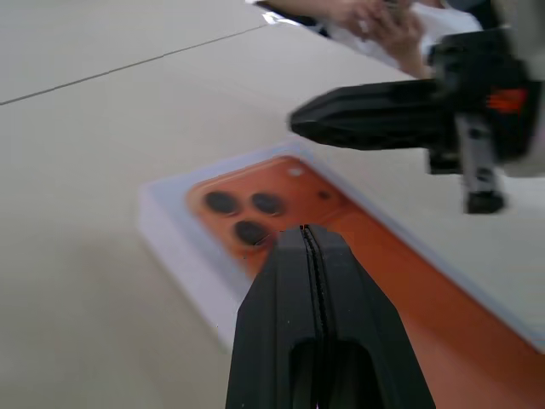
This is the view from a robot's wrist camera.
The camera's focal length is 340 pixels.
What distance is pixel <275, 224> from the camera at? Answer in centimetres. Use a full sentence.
The estimated depth of pixel <275, 224> from the camera is 14.5 centimetres.
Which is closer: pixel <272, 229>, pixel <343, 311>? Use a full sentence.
Of pixel <272, 229> and pixel <343, 311>, the one in front from the camera's view is pixel <343, 311>.
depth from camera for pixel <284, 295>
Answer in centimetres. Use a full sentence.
Pixel <284, 295> appears at a camera distance of 6.5 centimetres.
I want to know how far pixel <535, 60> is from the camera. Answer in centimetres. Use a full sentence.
From the lens, pixel <535, 60> is about 12.8 centimetres away.
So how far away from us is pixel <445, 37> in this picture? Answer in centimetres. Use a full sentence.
The range from the camera to pixel <445, 37> is 15.2 centimetres.
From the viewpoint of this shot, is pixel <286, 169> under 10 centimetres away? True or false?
False
